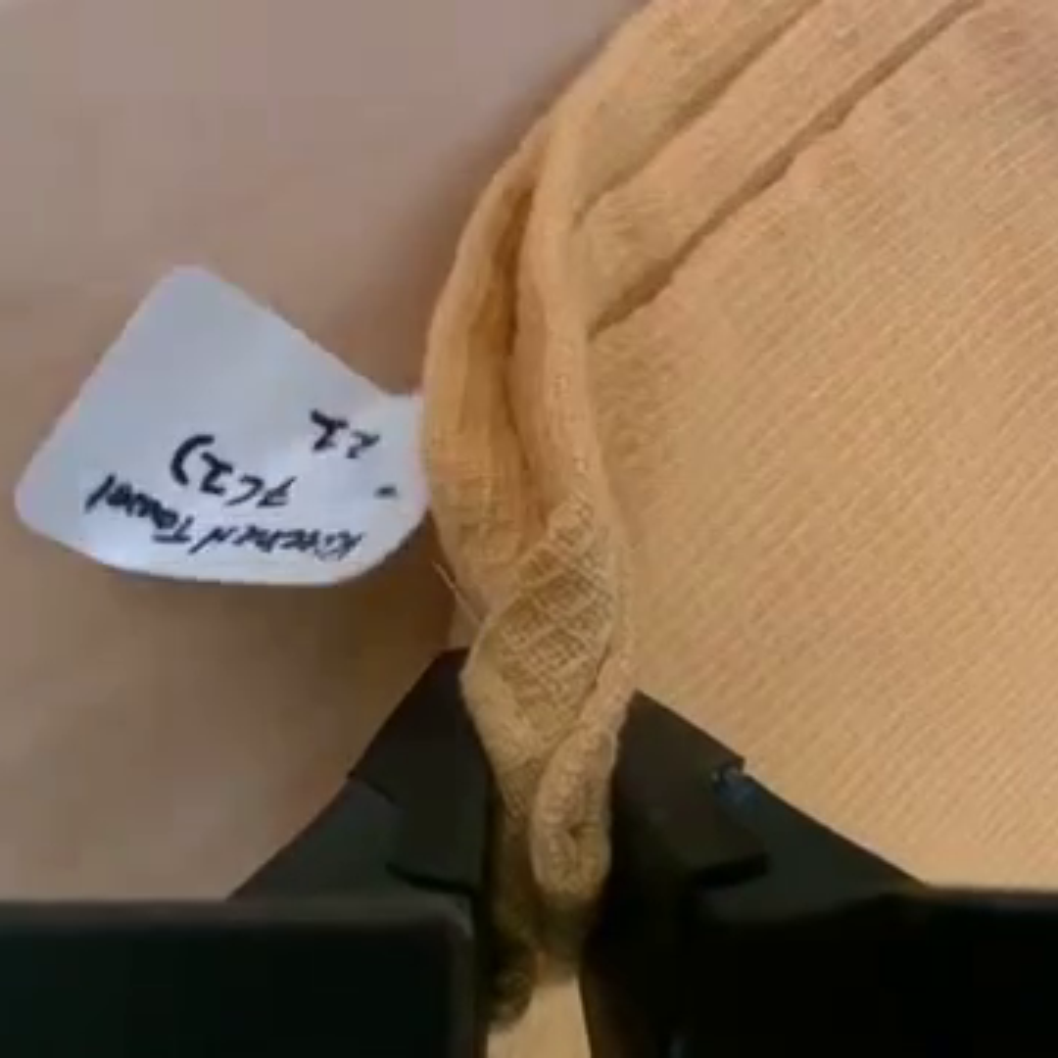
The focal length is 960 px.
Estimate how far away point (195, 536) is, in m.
0.112
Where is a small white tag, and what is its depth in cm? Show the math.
Position in the image: (227, 471)
Endpoints: (87, 379), (382, 560)
Span in pixels = sqrt((382 - 87)^2 + (560 - 379)^2) = 346 px
Physical span: about 4.0 cm
Depth = focal length * physical span / span in pixels = 960 * 4.0 / 346 = 11.1 cm
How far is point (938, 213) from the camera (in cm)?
13.4
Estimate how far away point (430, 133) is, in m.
0.117
